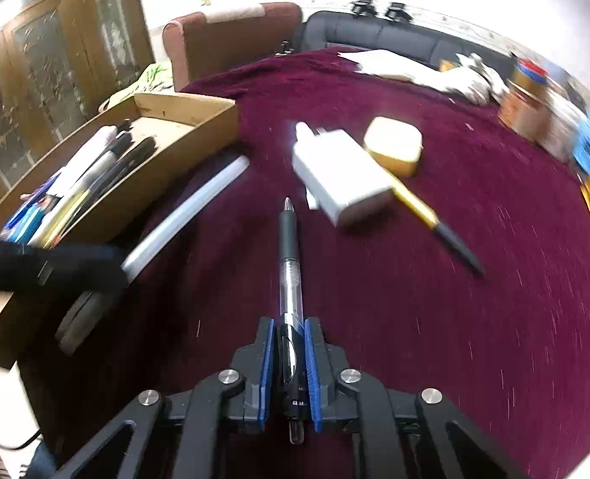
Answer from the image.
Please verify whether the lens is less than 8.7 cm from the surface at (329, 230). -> no
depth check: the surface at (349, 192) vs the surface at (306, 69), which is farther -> The surface at (306, 69) is further away.
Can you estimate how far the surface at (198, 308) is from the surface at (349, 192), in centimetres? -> ~10.7 cm
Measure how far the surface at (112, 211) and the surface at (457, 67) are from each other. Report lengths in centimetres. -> It's about 59.2 cm.
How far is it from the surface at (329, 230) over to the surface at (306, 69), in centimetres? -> About 39.9 cm apart.
